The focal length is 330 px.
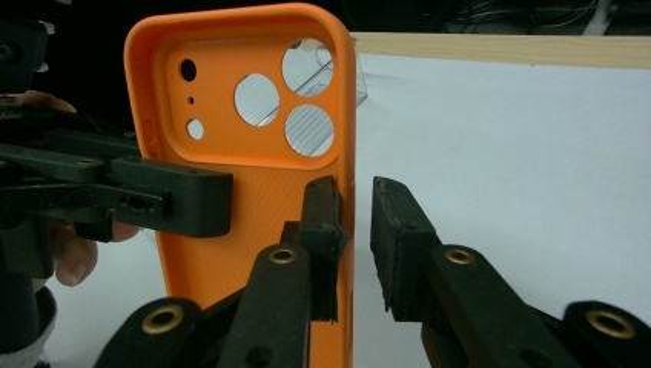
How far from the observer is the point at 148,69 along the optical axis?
12.4 cm

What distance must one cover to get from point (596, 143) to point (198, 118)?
0.987 ft

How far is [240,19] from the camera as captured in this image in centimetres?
10.6

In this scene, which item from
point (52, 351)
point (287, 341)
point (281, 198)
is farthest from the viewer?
point (52, 351)

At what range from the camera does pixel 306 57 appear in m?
0.533

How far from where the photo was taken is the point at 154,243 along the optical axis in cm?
34.8

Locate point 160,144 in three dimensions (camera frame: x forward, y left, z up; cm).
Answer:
(12.2, 6.0, 1.4)

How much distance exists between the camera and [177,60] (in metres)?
0.124

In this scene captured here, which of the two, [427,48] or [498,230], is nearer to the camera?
[498,230]

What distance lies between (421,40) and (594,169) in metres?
0.324

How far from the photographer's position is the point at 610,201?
0.231m

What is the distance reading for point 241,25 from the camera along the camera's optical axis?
10.9 cm

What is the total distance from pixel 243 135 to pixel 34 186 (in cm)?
6.8

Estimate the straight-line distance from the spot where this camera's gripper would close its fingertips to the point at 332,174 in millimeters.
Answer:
18

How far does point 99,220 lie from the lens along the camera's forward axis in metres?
0.123

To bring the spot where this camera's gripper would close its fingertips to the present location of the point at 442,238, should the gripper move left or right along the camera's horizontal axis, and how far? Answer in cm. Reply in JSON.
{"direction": "right", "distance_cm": 8.0}

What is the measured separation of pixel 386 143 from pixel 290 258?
291mm

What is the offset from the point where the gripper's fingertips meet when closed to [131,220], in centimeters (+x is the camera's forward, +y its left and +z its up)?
(0.1, 7.5, -0.6)

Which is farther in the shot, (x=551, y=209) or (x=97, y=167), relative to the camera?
(x=551, y=209)

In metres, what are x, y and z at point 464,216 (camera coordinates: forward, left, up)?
(0.259, -0.108, -0.026)

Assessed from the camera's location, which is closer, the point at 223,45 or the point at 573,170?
the point at 223,45

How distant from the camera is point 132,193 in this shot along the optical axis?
0.347ft

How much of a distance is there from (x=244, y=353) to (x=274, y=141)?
69 millimetres

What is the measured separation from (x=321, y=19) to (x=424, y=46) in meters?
0.442

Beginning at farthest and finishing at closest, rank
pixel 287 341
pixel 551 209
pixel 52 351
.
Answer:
pixel 52 351 → pixel 551 209 → pixel 287 341

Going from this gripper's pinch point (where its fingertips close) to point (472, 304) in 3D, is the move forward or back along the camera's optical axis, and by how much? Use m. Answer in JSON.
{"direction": "back", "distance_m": 0.059}

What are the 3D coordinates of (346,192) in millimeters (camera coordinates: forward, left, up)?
(92, -6, -3)
